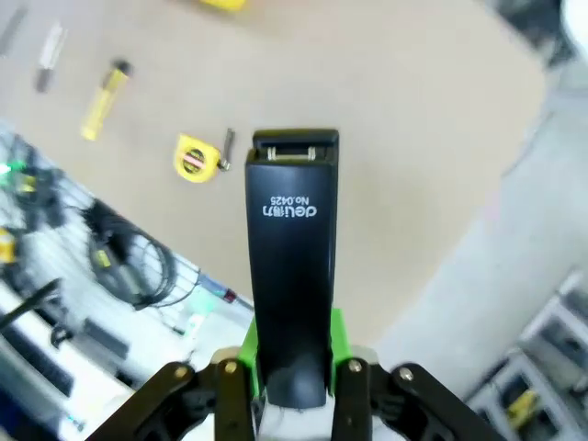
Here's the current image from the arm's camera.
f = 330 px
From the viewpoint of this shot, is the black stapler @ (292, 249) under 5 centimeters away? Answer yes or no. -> No.
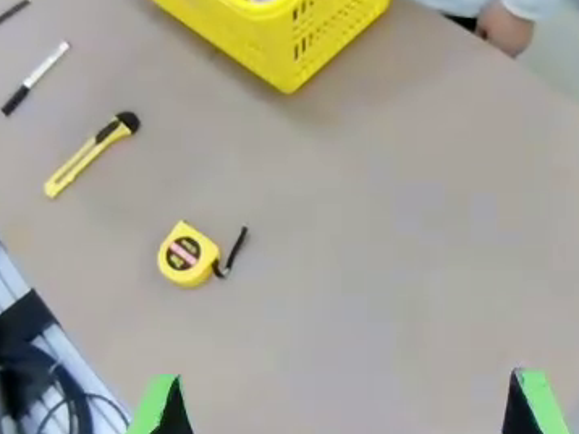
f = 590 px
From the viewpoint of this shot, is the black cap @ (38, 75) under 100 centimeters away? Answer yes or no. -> Yes.
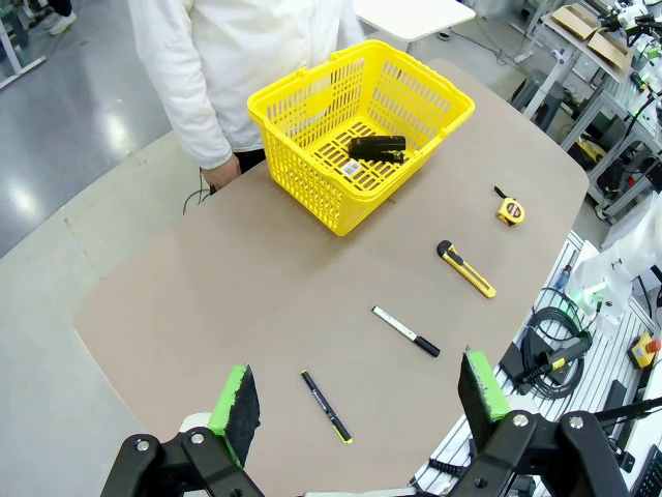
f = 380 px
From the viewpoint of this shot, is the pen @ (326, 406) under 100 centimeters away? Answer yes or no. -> Yes.
